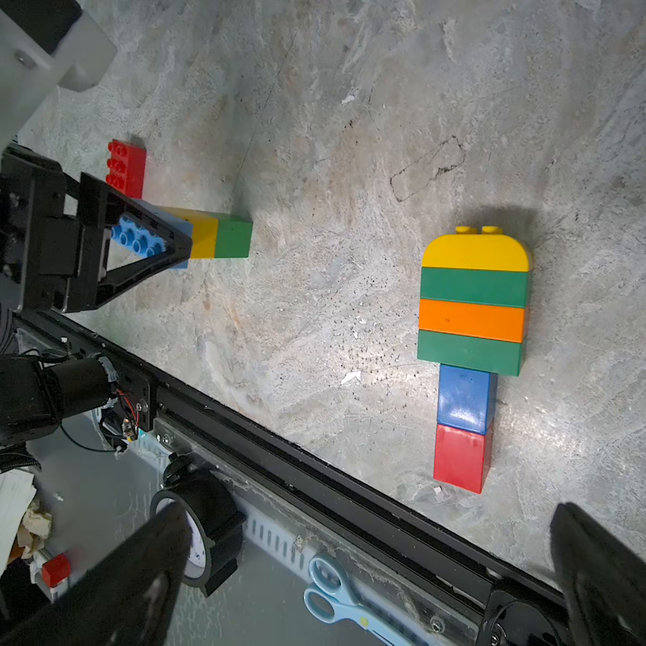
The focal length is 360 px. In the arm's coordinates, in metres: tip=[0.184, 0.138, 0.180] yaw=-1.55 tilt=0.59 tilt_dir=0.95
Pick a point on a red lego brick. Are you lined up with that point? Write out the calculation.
Red lego brick: pixel (461, 449)
Going straight down, the gripper lands at: (481, 379)
Error right in the image ≈ -0.011 m
Error up in the image ≈ -0.046 m
Image right, in the arm's axes = (cos(yaw), sin(yaw)) = (cos(-1.55), sin(-1.55)) = (0.021, -1.000)
Image up, in the arm's axes = (-sin(yaw), cos(yaw)) = (1.000, 0.021)
Move = error right · image right + error up · image up = -0.011 · (0.021, -1.000) + (-0.046) · (1.000, 0.021) = (-0.046, 0.010) m
Goal = tip + move = (0.184, 0.138) + (-0.046, 0.010) = (0.138, 0.148) m
Length of the move = √((-0.046)² + 0.010²) = 0.047 m
Lined up (within 0.02 m)? 0.047 ≥ 0.02, so no
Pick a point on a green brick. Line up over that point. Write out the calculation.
Green brick: pixel (486, 355)
Going straight down, the gripper lands at: (481, 379)
Error right in the image ≈ 0.002 m
Error up in the image ≈ 0.015 m
Image right, in the arm's axes = (cos(yaw), sin(yaw)) = (cos(-1.55), sin(-1.55)) = (0.021, -1.000)
Image up, in the arm's axes = (-sin(yaw), cos(yaw)) = (1.000, 0.021)
Move = error right · image right + error up · image up = 0.002 · (0.021, -1.000) + 0.015 · (1.000, 0.021) = (0.015, -0.002) m
Goal = tip + move = (0.184, 0.138) + (0.015, -0.002) = (0.199, 0.136) m
Length of the move = √(0.015² + (-0.002)²) = 0.015 m
Lined up already (within 0.02 m)? 0.015 < 0.02, so yes
